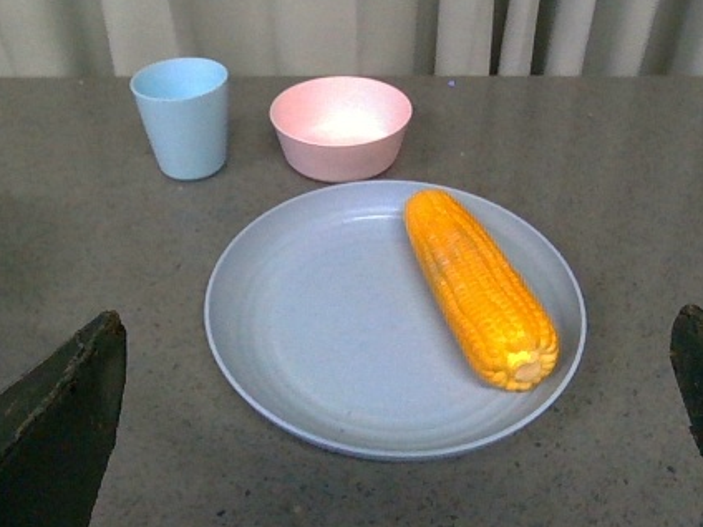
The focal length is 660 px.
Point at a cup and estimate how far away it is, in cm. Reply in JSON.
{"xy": [184, 153], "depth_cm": 52.9}
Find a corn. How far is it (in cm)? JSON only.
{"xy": [501, 327], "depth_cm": 34.7}
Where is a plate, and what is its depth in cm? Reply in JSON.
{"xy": [329, 335], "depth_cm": 39.8}
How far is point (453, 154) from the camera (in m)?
0.58
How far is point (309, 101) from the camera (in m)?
0.60
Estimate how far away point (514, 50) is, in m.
0.70
